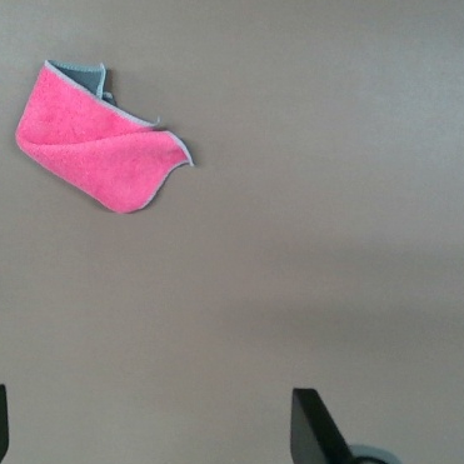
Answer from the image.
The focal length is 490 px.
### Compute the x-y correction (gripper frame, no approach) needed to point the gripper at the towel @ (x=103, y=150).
Move 2.9 in to the left and 3.7 in up.

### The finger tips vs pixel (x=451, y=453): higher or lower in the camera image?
In the camera image, the finger tips appear higher than pixel (x=451, y=453).

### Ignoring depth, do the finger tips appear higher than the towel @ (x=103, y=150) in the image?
No.

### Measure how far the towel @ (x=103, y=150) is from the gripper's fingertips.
The gap is 15.3 in.

